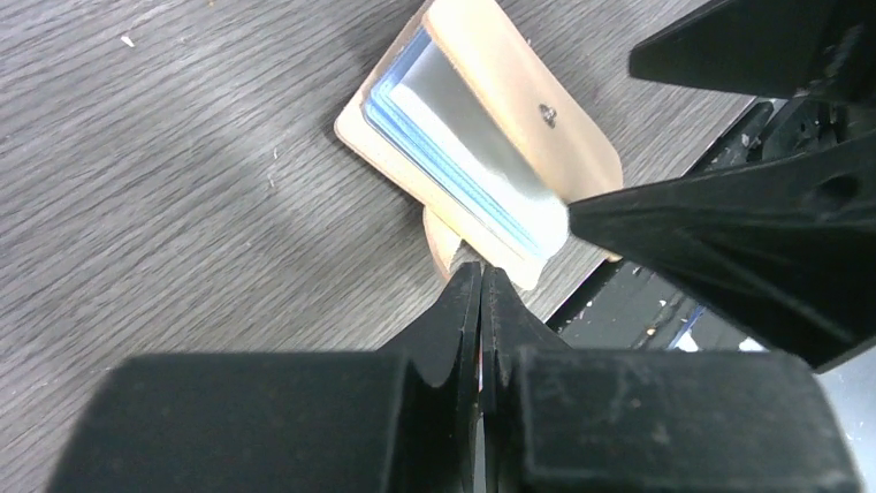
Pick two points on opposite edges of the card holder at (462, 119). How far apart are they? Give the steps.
Physical size ≈ 10.2 cm
Opposite edges: (393, 44), (559, 248)
Size in pixels = √((559 - 393)² + (248 - 44)²) = 263 px
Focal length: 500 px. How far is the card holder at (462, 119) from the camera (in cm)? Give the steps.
Depth = focal length × physical size / size in pixels = 500 × 10.2 / 263 = 19.4 cm
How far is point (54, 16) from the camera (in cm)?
13.3
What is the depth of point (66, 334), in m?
0.137
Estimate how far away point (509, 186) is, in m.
0.192
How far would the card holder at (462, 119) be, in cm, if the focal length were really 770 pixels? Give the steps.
Depth = focal length × physical size / size in pixels = 770 × 10.2 / 263 = 29.9 cm
